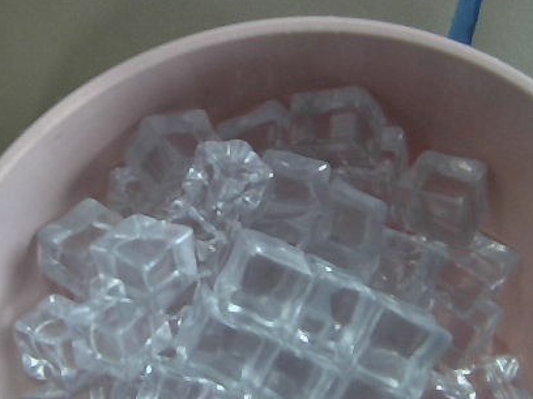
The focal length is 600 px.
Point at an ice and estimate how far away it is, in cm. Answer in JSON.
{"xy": [65, 239], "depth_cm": 19.1}
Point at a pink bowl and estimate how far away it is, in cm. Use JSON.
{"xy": [460, 102], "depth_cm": 16.7}
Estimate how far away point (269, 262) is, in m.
0.18
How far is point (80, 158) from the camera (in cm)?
17.8
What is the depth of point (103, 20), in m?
0.23
